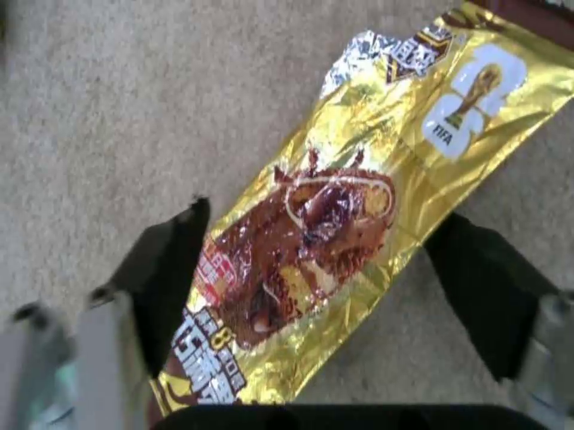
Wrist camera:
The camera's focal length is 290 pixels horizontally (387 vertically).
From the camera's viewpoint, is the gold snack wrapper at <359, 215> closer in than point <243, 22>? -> Yes.
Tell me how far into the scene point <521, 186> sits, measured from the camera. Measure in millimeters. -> 113 millimeters.
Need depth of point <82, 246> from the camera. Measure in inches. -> 7.0 inches.
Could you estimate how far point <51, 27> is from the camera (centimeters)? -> 19.9 centimeters.
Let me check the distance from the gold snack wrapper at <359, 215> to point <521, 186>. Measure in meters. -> 0.064 meters.
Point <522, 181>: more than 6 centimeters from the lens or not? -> Yes.
